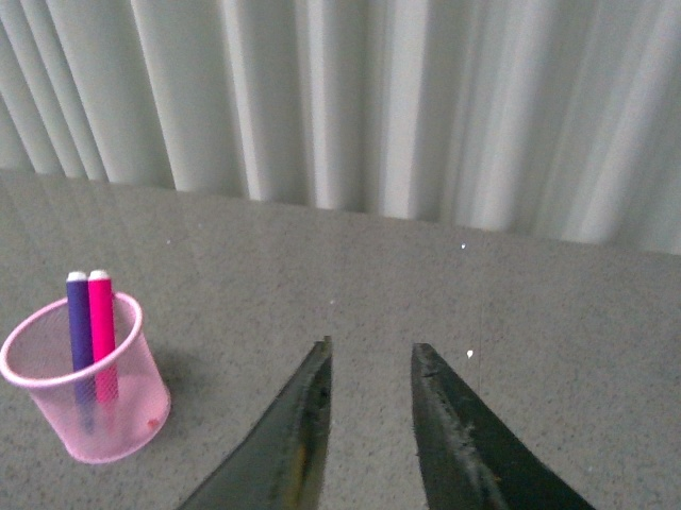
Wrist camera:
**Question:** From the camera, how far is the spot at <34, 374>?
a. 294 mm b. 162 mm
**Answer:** a. 294 mm

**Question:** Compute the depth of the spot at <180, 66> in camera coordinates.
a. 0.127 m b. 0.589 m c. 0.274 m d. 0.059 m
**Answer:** b. 0.589 m

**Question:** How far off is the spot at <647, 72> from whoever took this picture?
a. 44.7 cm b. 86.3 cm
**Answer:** a. 44.7 cm

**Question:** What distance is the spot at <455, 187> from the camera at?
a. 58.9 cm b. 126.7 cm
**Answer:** a. 58.9 cm

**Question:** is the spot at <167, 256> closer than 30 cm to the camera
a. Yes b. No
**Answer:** b. No

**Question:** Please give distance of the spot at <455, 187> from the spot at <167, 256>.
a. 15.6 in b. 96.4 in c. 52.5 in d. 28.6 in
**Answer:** a. 15.6 in

